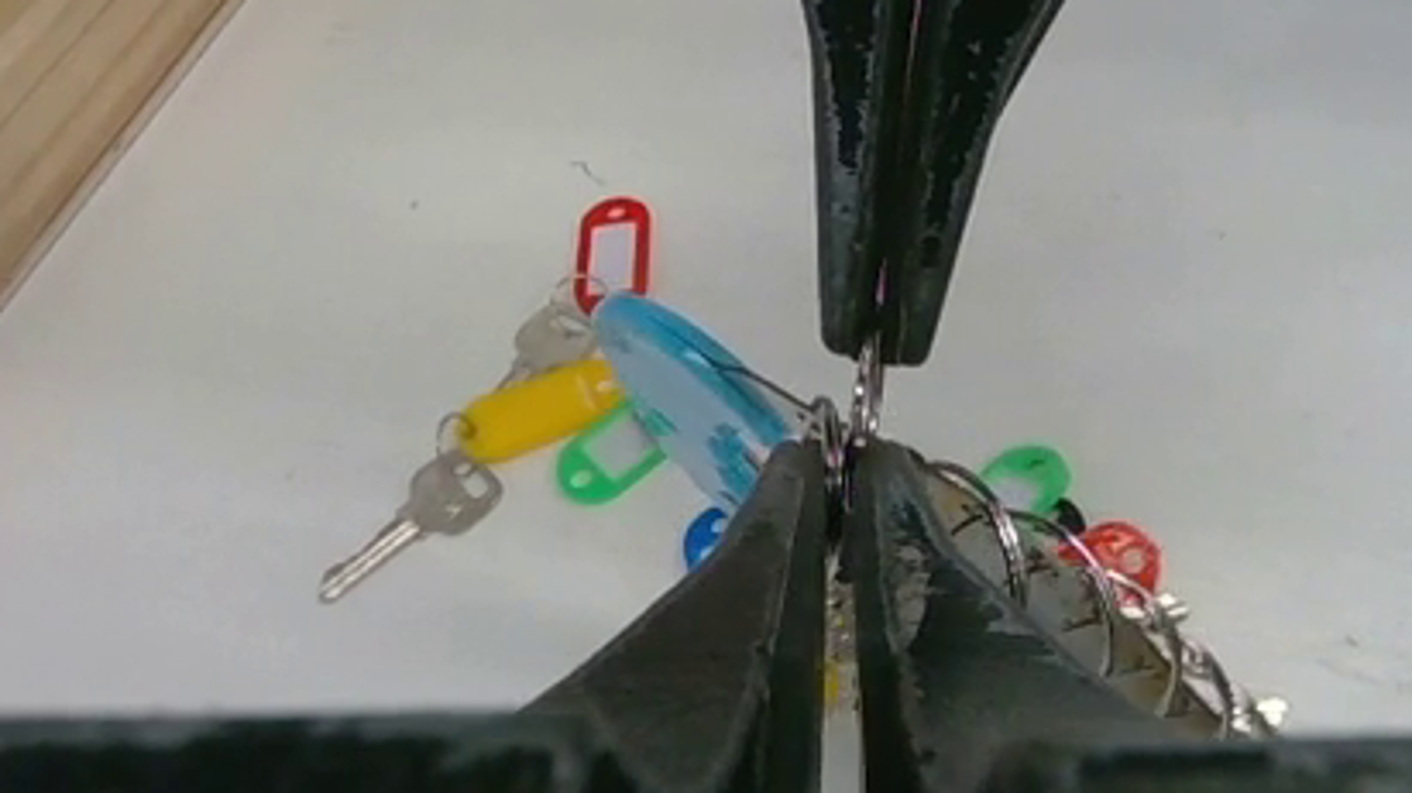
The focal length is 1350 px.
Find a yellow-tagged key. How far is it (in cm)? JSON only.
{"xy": [530, 417], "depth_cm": 36.9}
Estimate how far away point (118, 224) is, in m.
0.445
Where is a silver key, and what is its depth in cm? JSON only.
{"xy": [451, 496], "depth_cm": 35.8}
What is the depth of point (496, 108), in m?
0.460
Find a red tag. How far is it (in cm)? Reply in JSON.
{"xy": [613, 262], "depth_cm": 40.6}
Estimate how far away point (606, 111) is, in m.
0.451
